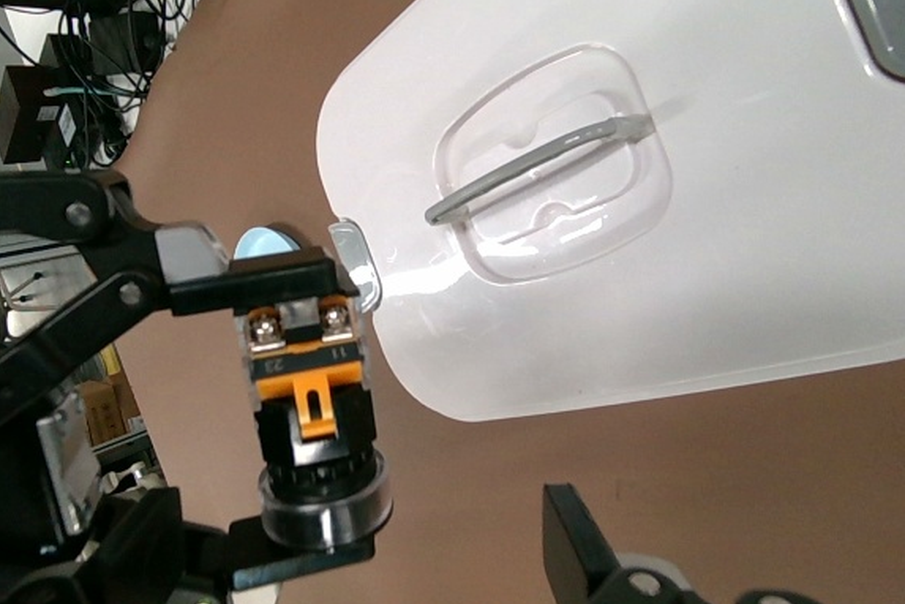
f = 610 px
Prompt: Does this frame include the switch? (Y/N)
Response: Y.

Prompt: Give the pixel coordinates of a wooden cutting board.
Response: I can't see the wooden cutting board here.

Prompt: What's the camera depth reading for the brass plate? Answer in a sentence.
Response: No brass plate in view, so I can't say.

